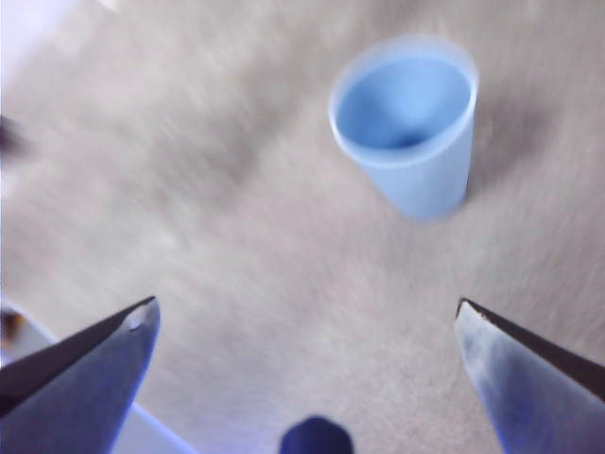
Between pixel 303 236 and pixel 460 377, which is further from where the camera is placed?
pixel 303 236

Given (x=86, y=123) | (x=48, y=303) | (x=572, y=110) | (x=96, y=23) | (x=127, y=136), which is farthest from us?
(x=96, y=23)

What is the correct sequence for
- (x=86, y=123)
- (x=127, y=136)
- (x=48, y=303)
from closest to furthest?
(x=48, y=303) → (x=127, y=136) → (x=86, y=123)

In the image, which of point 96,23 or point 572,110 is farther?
point 96,23

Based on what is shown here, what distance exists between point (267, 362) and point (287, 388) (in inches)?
0.98

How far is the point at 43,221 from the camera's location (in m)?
0.49

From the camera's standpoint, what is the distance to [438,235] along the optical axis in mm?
306

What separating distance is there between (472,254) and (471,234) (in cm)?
1.6

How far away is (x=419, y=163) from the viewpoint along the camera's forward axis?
225 mm

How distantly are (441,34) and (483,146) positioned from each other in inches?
5.10

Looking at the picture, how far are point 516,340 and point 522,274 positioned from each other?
21.2 cm

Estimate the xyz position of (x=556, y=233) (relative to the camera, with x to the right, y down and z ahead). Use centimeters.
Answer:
(15.9, 0.5, 27.7)

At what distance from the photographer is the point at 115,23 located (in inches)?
25.19

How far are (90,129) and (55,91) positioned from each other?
139 mm

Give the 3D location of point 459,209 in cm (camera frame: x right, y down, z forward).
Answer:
(10.8, -1.2, 30.8)

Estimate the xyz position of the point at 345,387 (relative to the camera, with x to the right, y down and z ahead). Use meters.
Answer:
(0.024, 0.108, 0.286)

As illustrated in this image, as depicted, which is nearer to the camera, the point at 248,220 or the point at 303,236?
the point at 303,236

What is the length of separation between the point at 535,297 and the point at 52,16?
0.83 meters

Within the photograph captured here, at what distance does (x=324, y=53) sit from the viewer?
0.43 m

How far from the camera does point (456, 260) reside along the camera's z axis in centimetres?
29.4

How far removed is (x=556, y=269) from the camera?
0.879 feet

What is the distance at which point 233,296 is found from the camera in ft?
1.15

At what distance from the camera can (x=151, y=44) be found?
571 mm
